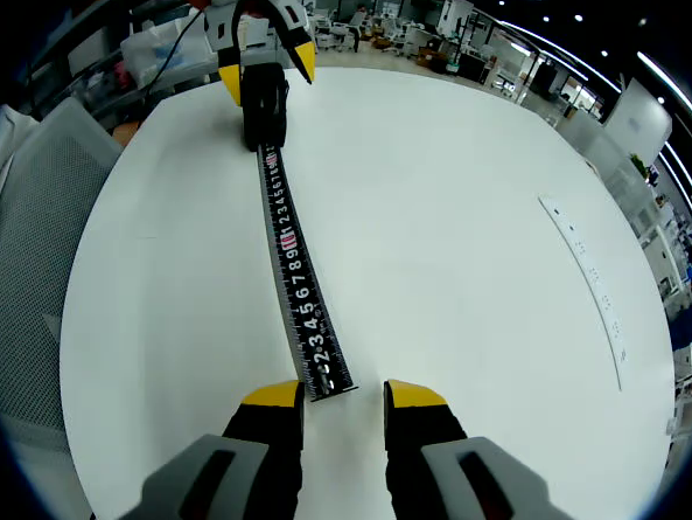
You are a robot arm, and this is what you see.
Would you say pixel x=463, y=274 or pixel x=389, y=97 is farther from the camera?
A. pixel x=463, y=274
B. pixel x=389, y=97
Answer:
B.
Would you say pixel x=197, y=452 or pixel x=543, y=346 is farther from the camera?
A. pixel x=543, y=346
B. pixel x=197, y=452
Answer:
A.
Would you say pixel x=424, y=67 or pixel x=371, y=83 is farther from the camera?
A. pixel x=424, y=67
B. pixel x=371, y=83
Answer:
A.
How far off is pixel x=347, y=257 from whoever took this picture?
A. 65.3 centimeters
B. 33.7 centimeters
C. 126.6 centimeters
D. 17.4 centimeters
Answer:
D.
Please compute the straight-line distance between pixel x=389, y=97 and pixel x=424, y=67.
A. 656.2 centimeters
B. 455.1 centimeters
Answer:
B.
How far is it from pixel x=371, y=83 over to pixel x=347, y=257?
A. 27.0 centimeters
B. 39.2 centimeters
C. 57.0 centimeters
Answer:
B.
